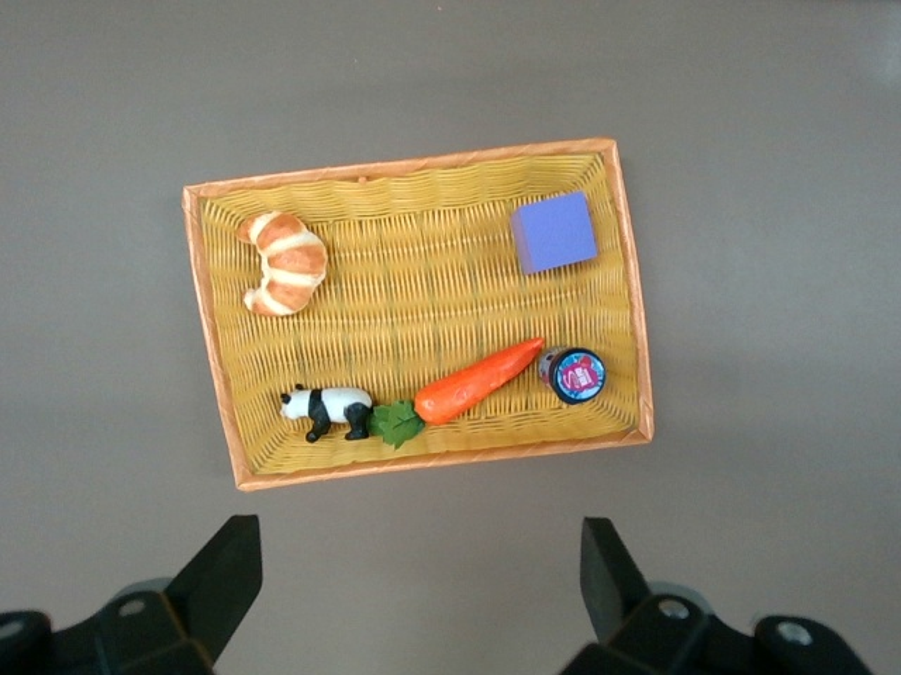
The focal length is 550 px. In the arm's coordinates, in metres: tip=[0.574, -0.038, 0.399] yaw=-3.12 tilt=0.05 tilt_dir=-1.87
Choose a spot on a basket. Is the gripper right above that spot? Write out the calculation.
Basket: at (424, 294)
Going straight down, the gripper lands at: (438, 394)
Gap right in the picture ≈ -0.013 m
Gap up in the picture ≈ 0.098 m
Picture right, in the arm's axes = (cos(yaw), sin(yaw)) = (cos(-3.12), sin(-3.12)) = (-1.000, -0.022)
Picture up, in the arm's axes = (-sin(yaw), cos(yaw)) = (0.022, -1.000)
Move = gap right × picture right + gap up × picture up = -0.013 × (-1.000, -0.022) + 0.098 × (0.022, -1.000) = (0.015, -0.098) m
Goal = tip + move = (0.574, -0.038) + (0.015, -0.098) = (0.589, -0.136) m
Length of the move = √(0.015² + (-0.098)²) = 0.099 m
Lined up (within 0.02 m)? 0.099 ≥ 0.02, so no
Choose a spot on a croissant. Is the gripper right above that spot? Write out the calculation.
Croissant: at (292, 252)
Going straight down, the gripper lands at: (438, 394)
Gap right in the picture ≈ -0.134 m
Gap up in the picture ≈ 0.138 m
Picture right, in the arm's axes = (cos(yaw), sin(yaw)) = (cos(-3.12), sin(-3.12)) = (-1.000, -0.022)
Picture up, in the arm's axes = (-sin(yaw), cos(yaw)) = (0.022, -1.000)
Move = gap right × picture right + gap up × picture up = -0.134 × (-1.000, -0.022) + 0.138 × (0.022, -1.000) = (0.137, -0.135) m
Goal = tip + move = (0.574, -0.038) + (0.137, -0.135) = (0.711, -0.173) m
Length of the move = √(0.137² + (-0.135)²) = 0.192 m
Lined up (within 0.02 m)? 0.192 ≥ 0.02, so no
